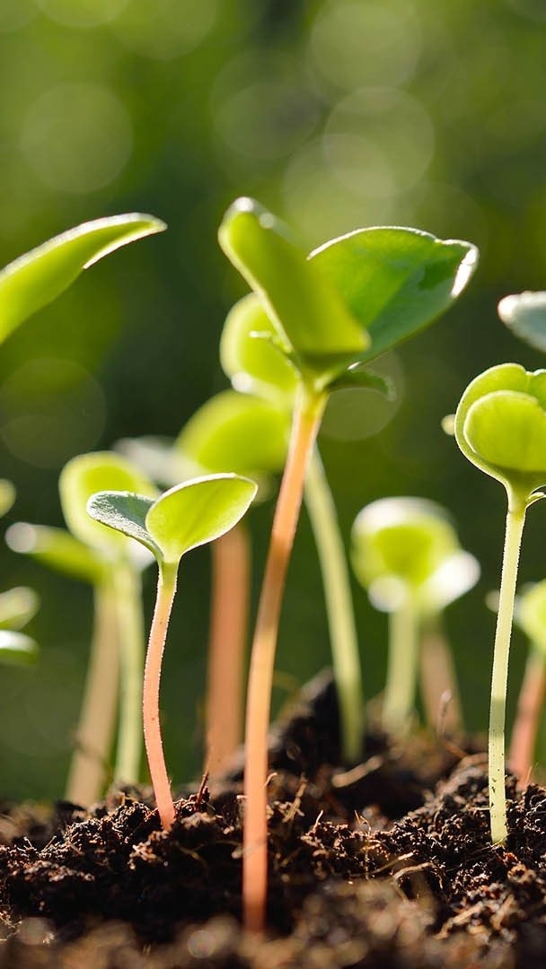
The z-distance from the camera to the sprout @ 324,355 is five inches.
Taking its longest dimension, the plant stem @ 266,657 measures about two inches.
The camera is separated from the green stem @ 504,671 by five inches.
